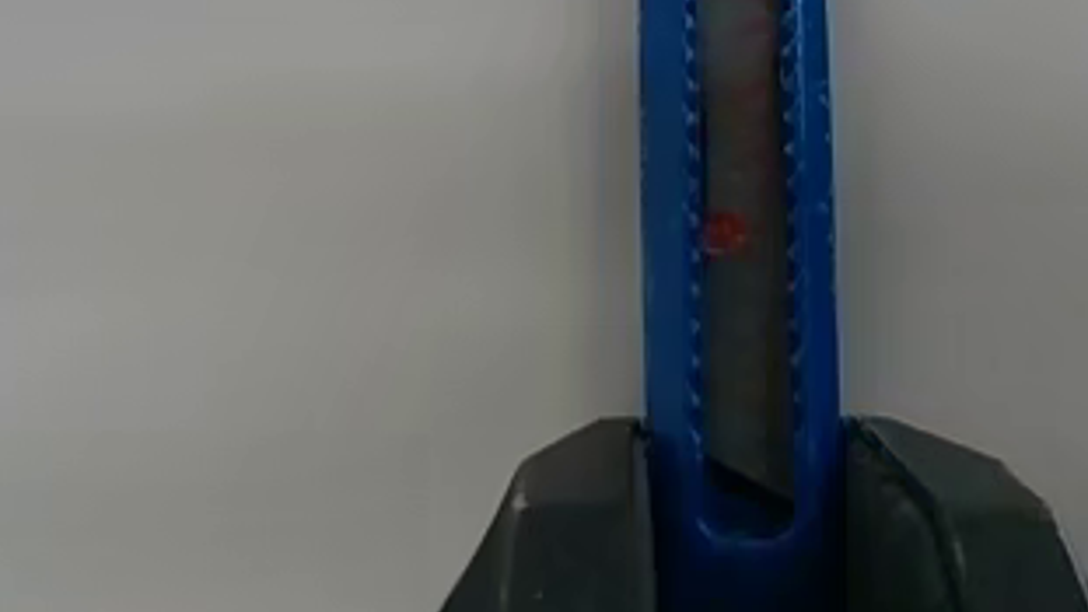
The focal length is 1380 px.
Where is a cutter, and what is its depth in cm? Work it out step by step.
Location: (739, 166)
Edges: (642, 127), (831, 123)
Apparent size = √((831 - 642)² + (127 - 123)²) = 189 px
True size ≈ 1.4 cm
Depth = focal length · true size / apparent size = 1380 · 1.4 / 189 = 10.2 cm
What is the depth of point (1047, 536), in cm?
7.4
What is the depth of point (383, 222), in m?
0.111
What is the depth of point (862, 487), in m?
0.087
